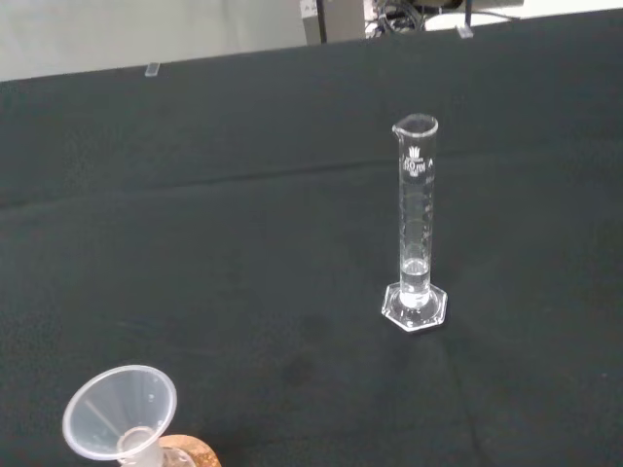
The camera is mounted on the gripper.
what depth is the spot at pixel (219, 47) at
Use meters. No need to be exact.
Approx. 2.02 m
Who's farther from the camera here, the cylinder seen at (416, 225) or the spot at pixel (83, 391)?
The cylinder seen at (416, 225)
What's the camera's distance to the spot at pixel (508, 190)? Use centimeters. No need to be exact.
Approx. 66 cm
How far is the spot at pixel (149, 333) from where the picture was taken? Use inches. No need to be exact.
Approx. 22 in
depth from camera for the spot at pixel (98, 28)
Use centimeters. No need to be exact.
Approx. 189 cm
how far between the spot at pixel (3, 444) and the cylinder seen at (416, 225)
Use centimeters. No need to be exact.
Approx. 38 cm
